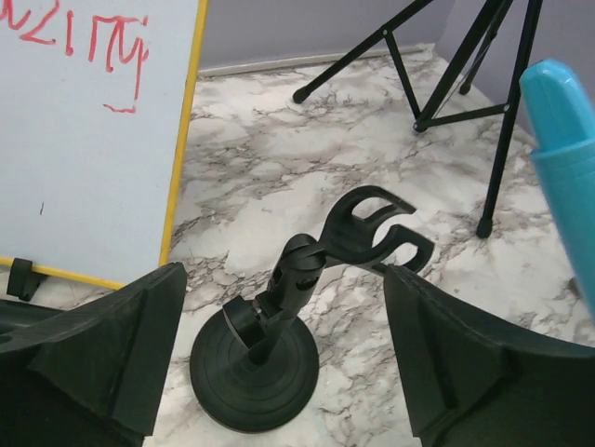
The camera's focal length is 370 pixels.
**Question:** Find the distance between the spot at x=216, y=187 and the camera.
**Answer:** approx. 42.8 cm

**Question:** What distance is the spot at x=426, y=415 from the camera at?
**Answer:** approx. 10.1 cm

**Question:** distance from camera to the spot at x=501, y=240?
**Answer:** approx. 48.2 cm

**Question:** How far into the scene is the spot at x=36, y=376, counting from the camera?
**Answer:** approx. 6.6 cm

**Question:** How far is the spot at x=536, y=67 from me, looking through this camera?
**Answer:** approx. 15.5 cm

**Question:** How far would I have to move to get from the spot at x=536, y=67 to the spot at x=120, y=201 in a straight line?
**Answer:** approx. 28.2 cm

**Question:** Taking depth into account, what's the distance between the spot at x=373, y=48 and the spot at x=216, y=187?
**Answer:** approx. 47.4 cm

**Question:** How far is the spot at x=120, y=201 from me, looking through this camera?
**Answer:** approx. 28.7 cm

